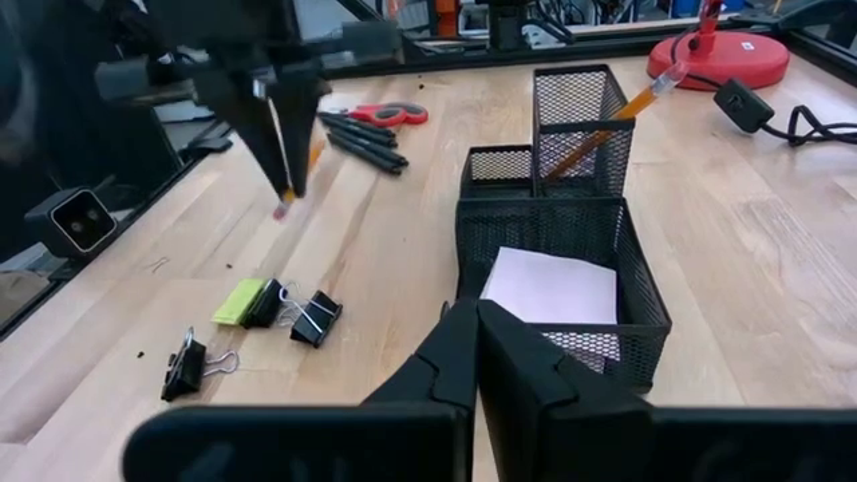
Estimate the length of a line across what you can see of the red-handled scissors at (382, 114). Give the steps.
Real size ≈ 9.0 cm
Opposite edges: (355, 117), (427, 111)
Size in the image = sqrt((427 - 355)^2 + (117 - 111)^2) = 72 px
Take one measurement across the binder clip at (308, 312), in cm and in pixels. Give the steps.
Real size ≈ 3.5 cm
Opposite edges: (292, 339), (322, 293)
Size in the image = sqrt((322 - 292)^2 + (339 - 293)^2) = 55 px
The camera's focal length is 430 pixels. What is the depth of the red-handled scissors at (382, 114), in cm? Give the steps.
Depth = focal length * real size / size in the image = 430 * 9.0 / 72 = 53.8 cm
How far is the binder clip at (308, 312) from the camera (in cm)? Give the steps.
Depth = focal length * real size / size in the image = 430 * 3.5 / 55 = 27.4 cm
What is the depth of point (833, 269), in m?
0.271
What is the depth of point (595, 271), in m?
0.272
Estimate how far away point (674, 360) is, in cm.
23.5
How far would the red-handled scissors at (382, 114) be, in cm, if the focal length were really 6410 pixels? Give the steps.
Depth = focal length * real size / size in the image = 6410 * 9.0 / 72 = 801.2 cm
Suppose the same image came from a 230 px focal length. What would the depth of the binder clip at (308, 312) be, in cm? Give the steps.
Depth = focal length * real size / size in the image = 230 * 3.5 / 55 = 14.6 cm
